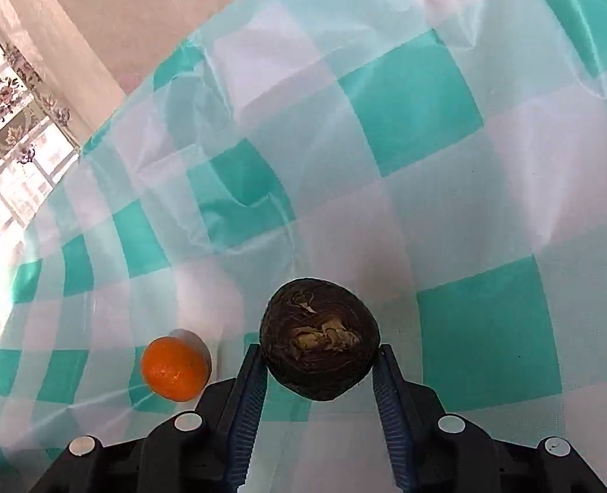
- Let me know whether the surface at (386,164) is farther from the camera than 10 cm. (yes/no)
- yes
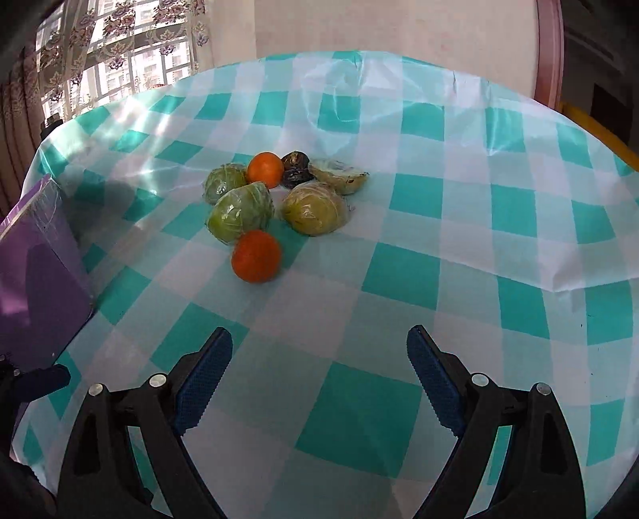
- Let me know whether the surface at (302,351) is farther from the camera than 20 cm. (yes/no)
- no
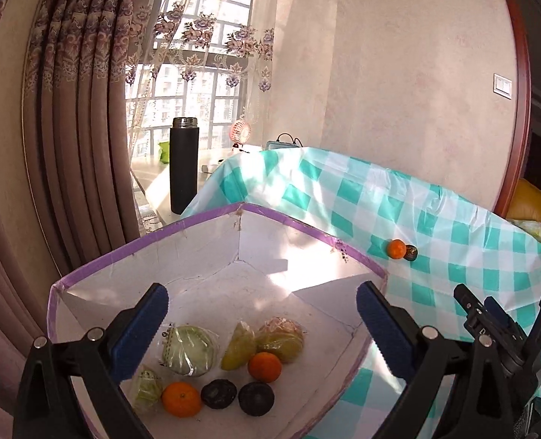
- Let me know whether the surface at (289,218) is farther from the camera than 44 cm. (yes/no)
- no
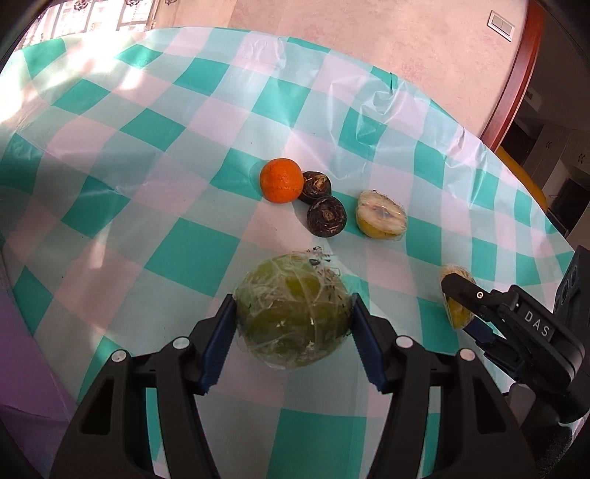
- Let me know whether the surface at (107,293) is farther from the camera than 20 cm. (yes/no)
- no
